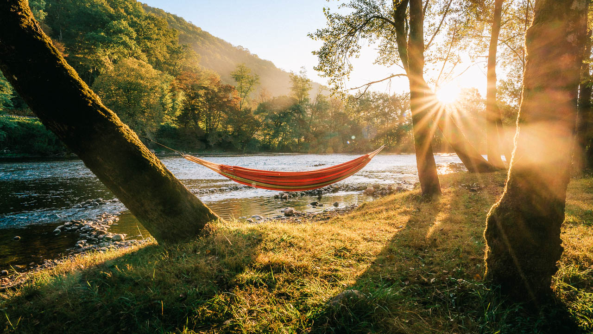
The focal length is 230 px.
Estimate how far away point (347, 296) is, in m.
1.518
